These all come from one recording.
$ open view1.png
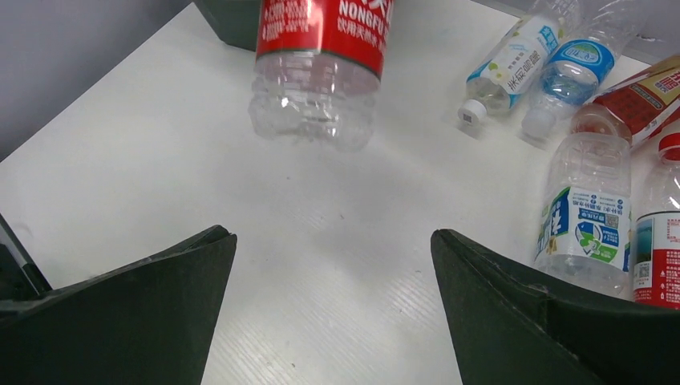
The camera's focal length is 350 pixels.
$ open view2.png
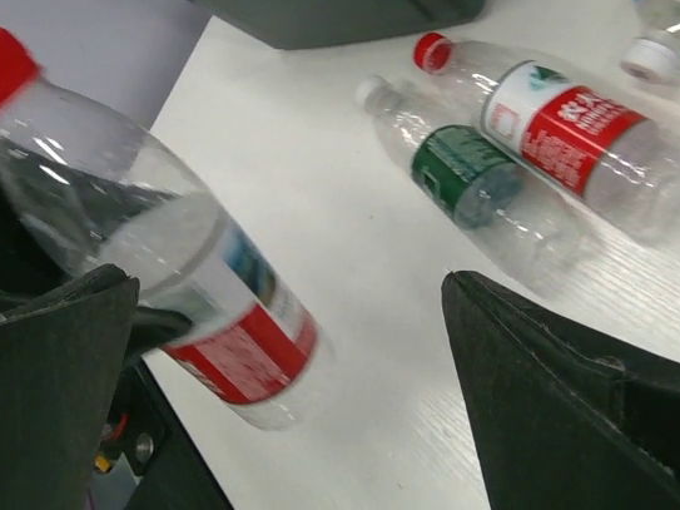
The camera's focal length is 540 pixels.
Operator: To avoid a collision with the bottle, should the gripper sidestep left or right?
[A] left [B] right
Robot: [B] right
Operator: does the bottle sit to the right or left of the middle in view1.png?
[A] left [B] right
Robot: [B] right
